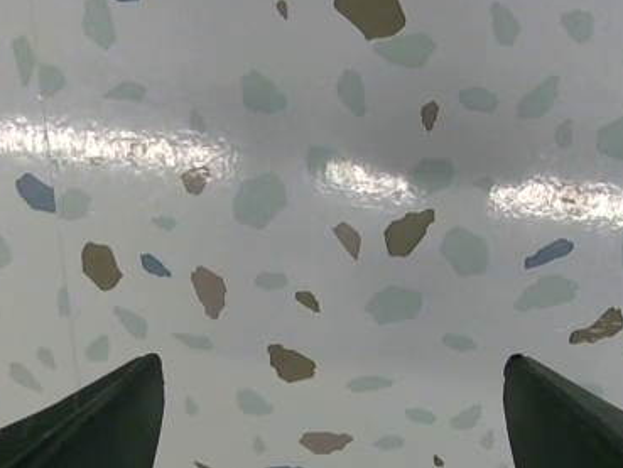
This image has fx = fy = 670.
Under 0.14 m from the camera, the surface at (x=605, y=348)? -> No
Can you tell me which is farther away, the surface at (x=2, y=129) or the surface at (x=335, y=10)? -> The surface at (x=2, y=129)
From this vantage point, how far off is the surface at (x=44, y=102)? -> 0.220 m
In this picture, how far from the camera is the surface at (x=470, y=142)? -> 0.203 m
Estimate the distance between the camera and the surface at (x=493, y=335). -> 0.228 m
